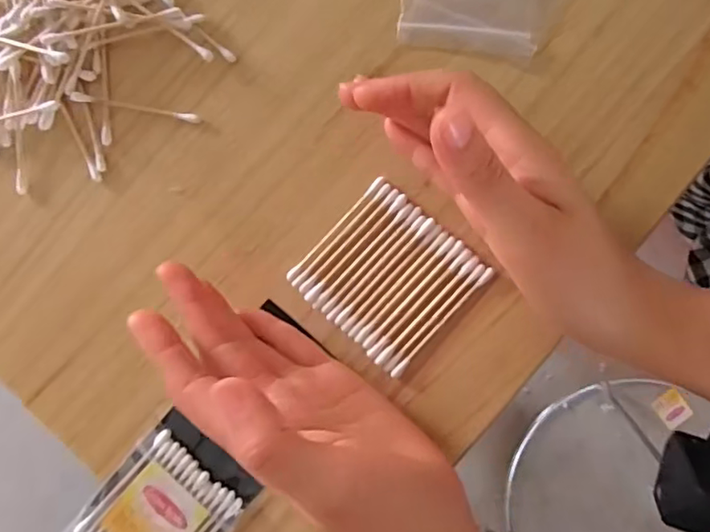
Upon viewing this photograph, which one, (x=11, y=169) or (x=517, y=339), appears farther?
(x=11, y=169)

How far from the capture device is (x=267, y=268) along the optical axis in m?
0.299

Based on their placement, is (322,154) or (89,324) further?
(89,324)

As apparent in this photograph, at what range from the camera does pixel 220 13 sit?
289 millimetres

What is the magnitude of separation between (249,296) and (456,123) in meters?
0.156

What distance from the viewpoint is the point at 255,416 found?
8.18 inches

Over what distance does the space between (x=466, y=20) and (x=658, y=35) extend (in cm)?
9.6

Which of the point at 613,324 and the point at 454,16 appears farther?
the point at 454,16

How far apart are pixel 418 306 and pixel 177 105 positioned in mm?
160

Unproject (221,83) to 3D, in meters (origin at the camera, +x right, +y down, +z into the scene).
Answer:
(-0.068, -0.095, 0.291)

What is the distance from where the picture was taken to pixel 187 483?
0.307 meters

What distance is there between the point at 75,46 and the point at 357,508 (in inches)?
9.92

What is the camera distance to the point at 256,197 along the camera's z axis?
0.295 metres

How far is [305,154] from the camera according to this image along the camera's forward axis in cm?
28.9

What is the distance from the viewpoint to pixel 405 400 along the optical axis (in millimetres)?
291

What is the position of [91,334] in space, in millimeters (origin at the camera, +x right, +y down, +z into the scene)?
(-135, 32, 318)

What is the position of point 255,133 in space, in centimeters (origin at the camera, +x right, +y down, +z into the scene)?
(-5.0, -6.9, 29.0)

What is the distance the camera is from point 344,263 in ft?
0.948

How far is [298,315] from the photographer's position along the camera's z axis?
297 millimetres

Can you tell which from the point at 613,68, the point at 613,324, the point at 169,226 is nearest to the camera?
the point at 613,324

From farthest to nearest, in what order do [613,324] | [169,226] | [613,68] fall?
[169,226] → [613,68] → [613,324]

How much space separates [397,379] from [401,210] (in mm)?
83

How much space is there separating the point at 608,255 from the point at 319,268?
139mm
